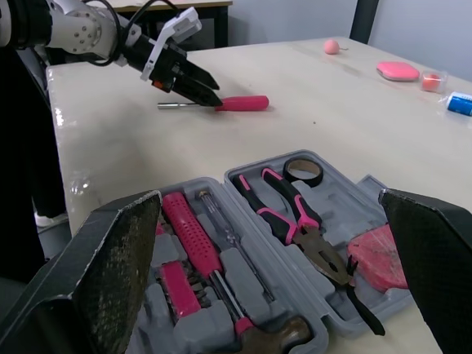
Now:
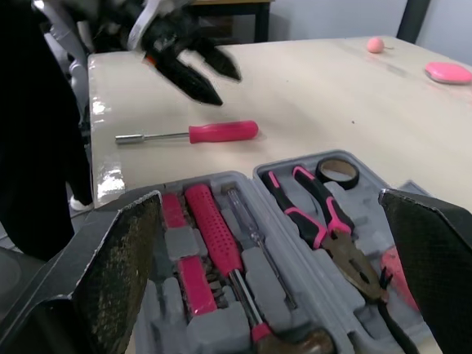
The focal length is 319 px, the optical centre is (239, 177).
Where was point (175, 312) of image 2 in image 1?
[161, 316]
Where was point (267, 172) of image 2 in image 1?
[237, 176]
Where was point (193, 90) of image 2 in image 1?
moved
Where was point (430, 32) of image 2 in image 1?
[380, 32]
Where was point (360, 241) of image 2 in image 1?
[327, 234]
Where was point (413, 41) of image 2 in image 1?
[365, 41]
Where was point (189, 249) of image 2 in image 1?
[170, 255]
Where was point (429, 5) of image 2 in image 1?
[376, 7]
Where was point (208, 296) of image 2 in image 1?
[192, 298]
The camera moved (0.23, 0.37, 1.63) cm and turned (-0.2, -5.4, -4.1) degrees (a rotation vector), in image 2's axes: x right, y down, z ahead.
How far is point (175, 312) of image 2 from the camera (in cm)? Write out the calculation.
Same point in image 1: (161, 316)
Lens distortion: small
Without the rotation = (161, 316) rotated by (0.2, 5.4, 4.1) degrees = (183, 307)
Parallax in x = 183 − 175 = 8 px, too small to triangulate
Depth ≈ 20.9 cm
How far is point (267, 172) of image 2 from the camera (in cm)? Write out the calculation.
Same point in image 1: (237, 176)
Lens distortion: small
Without the rotation = (237, 176) rotated by (0.2, 5.4, 4.1) degrees = (267, 176)
Parallax in y = 176 − 172 = 4 px, too small to triangulate
Depth ≈ 32.2 cm
